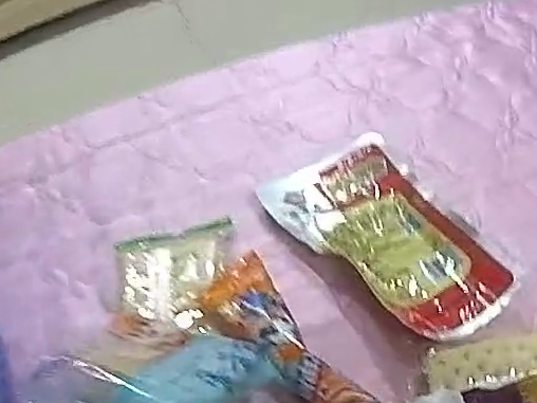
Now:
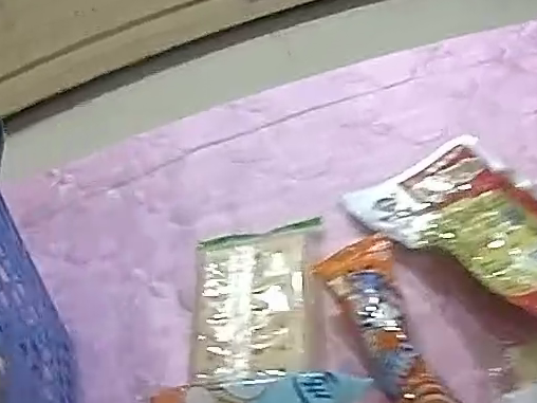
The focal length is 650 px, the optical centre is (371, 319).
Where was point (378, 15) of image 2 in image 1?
out of view
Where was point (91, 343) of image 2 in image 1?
[19, 344]
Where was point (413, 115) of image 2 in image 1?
[317, 113]
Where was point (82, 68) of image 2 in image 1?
out of view
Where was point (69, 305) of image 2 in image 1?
out of view
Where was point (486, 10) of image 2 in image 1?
out of view
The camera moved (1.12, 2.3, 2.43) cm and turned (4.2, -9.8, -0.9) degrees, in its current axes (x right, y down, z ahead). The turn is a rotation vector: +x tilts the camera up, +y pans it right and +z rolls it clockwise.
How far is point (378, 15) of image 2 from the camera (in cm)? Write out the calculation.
Match in image 1: out of view, so can't triangulate
Depth by eye ≈ 142.5 cm
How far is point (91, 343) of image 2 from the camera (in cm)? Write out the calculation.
Match in image 1: (19, 344)
Lens distortion: too large to triangulate
Depth by eye ≈ 30.6 cm
